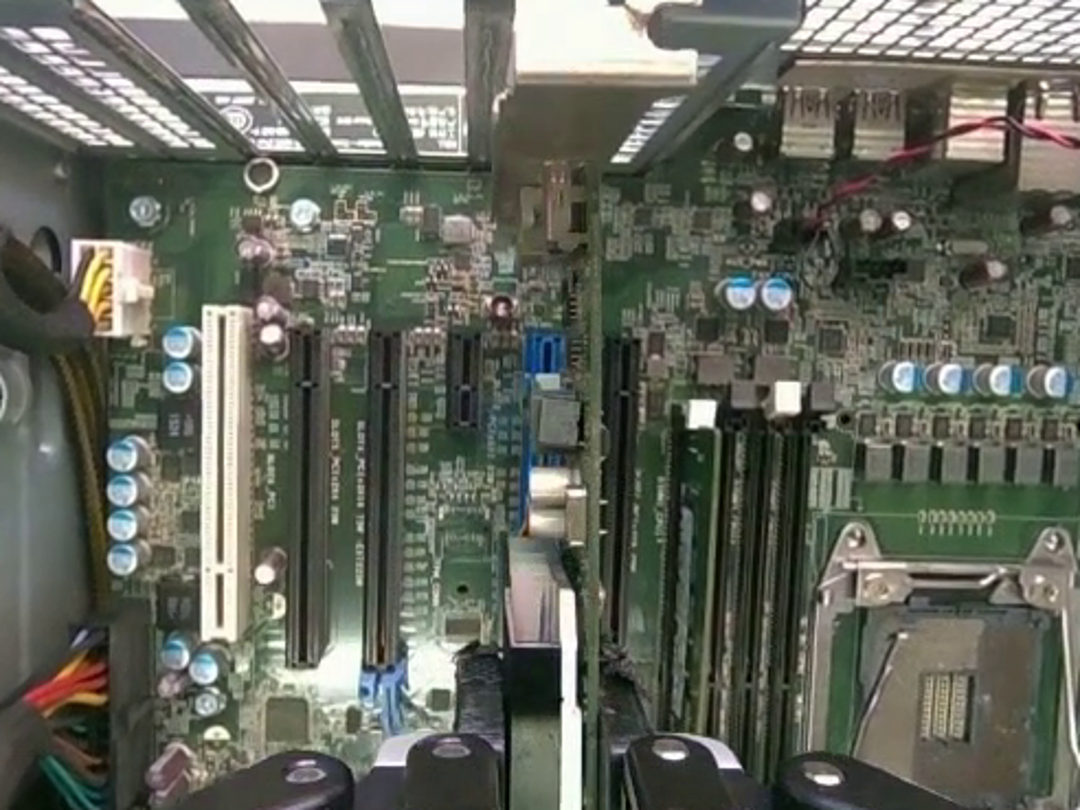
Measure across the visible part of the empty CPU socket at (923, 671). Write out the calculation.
Real span ≈ 7.1 cm
Endpoints: (810, 666), (1073, 679)
Apparent span = √((1073 − 810)² + (679 − 666)²) = 263 px
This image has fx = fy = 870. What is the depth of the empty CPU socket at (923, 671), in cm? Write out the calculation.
Distance = focal length × real span / apparent span = 870 × 7.1 / 263 = 23.5 cm
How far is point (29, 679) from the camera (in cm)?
19.3
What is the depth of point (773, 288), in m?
0.222
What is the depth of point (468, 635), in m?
0.236
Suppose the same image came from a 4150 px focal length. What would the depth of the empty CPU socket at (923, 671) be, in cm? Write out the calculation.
Distance = focal length × real span / apparent span = 4150 × 7.1 / 263 = 112.0 cm
